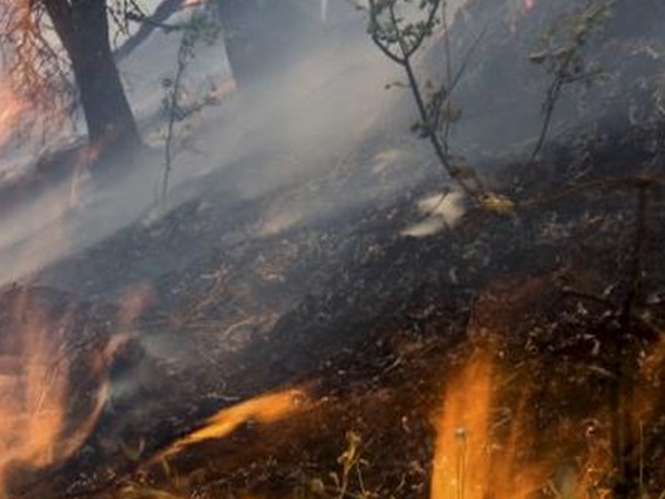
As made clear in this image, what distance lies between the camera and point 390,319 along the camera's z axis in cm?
509

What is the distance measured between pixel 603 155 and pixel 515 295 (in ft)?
6.49

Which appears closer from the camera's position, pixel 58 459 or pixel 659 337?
pixel 659 337

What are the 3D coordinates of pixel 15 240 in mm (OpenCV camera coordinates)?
(-3460, -93, 10923)

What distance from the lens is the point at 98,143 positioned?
36.9ft

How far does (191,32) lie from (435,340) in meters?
6.80

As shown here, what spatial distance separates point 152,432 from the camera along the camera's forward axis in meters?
4.71

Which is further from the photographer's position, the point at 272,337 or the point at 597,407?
the point at 272,337

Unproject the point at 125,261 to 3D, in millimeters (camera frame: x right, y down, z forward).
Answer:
(-1843, 101, 9010)

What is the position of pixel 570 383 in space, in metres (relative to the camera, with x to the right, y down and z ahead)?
(0.72, 0.40, 3.35)

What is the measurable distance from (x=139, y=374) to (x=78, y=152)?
22.7 feet

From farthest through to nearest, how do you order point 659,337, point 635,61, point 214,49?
1. point 214,49
2. point 635,61
3. point 659,337

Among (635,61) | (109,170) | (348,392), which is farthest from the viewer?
(109,170)

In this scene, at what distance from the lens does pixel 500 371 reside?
143 inches

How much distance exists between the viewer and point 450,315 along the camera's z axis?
15.5 ft

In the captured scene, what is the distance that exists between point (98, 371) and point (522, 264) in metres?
2.38

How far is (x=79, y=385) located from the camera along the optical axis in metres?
5.74

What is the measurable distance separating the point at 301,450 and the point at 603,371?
1.00 metres

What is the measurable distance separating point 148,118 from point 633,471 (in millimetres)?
12002

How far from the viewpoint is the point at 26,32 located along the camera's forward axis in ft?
28.6

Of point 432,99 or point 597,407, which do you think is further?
point 432,99

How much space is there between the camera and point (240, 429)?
399 cm

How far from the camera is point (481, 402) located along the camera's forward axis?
3427mm
